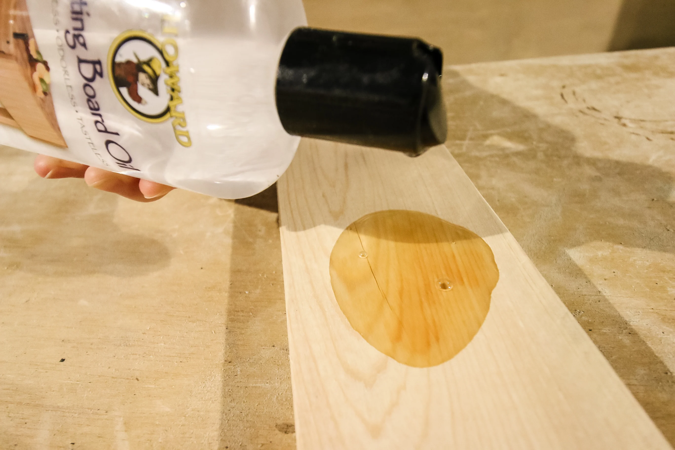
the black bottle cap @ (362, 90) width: 2.5 cm
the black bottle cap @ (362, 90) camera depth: 10.3 cm
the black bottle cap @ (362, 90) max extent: 3.8 cm
